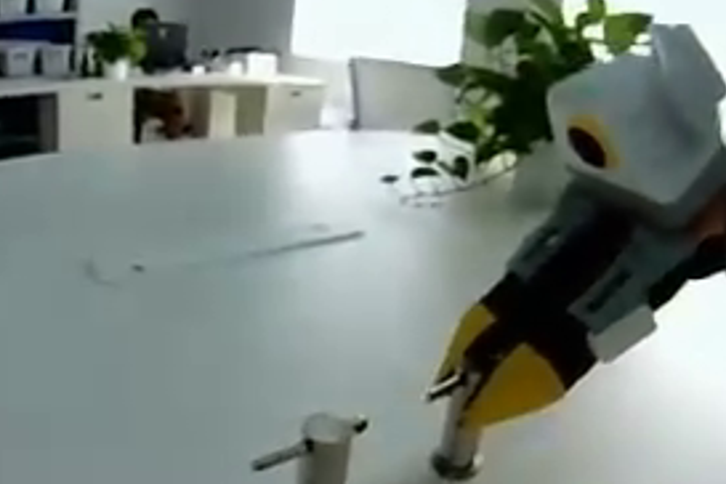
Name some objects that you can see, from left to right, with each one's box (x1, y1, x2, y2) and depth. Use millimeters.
white storage bin: [40, 45, 72, 77], 4481 mm
green potted plant: [85, 24, 146, 80], 3039 mm
black monitor: [141, 21, 189, 72], 3530 mm
gray mesh chair: [351, 59, 457, 130], 1746 mm

